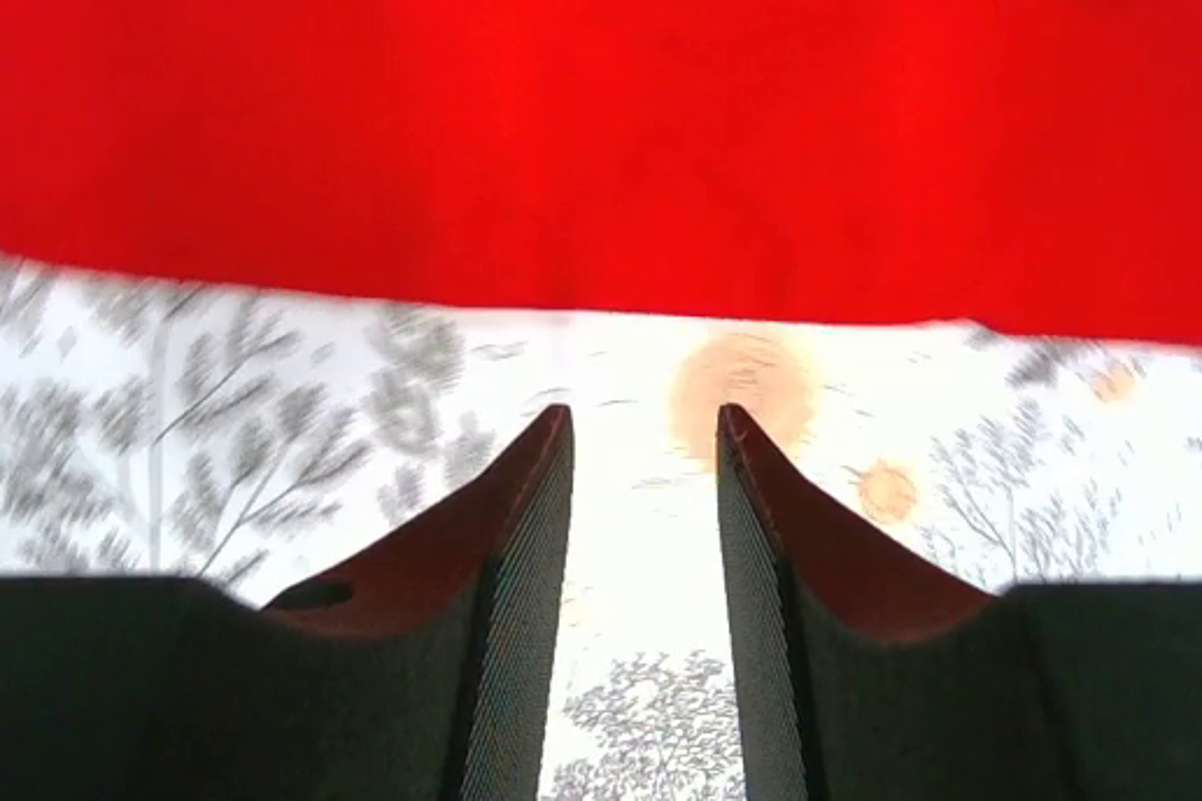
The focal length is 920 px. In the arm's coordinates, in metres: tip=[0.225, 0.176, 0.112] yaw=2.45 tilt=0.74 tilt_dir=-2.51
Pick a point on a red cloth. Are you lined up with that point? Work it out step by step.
Red cloth: at (793, 29)
Going straight down, the gripper lands at: (562, 321)
Offset right in the image ~ 0.059 m
Offset up in the image ~ 0.076 m
Image right, in the arm's axes = (cos(yaw), sin(yaw)) = (cos(2.45), sin(2.45)) = (-0.770, 0.638)
Image up, in the arm's axes = (-sin(yaw), cos(yaw)) = (-0.638, -0.770)
Move = offset right * image right + offset up * image up = 0.059 * (-0.770, 0.638) + 0.076 * (-0.638, -0.770) = (-0.094, -0.021) m
Goal = tip + move = (0.225, 0.176) + (-0.094, -0.021) = (0.131, 0.155) m
Length of the move = sqrt((-0.094)**2 + (-0.021)**2) = 0.096 m
Lined up (within 0.02 m)? 0.096 >= 0.02, so no
